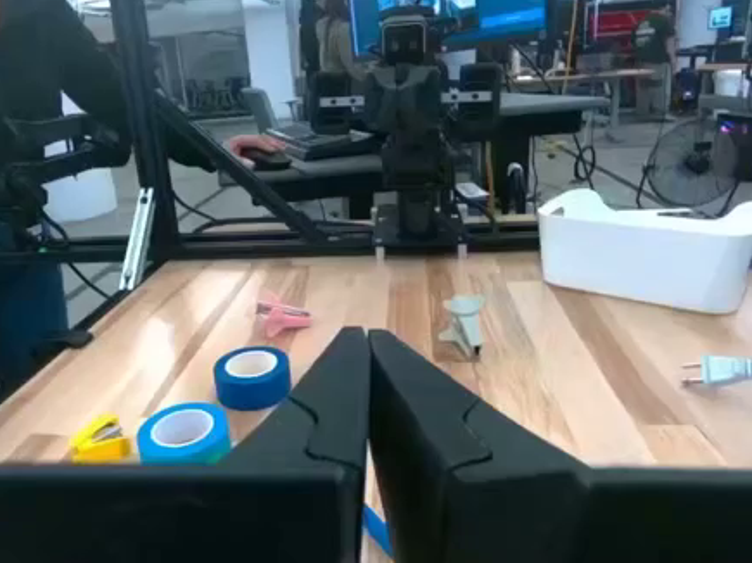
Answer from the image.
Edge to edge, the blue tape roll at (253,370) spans 0.059 metres.
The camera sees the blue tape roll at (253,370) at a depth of 0.468 metres.
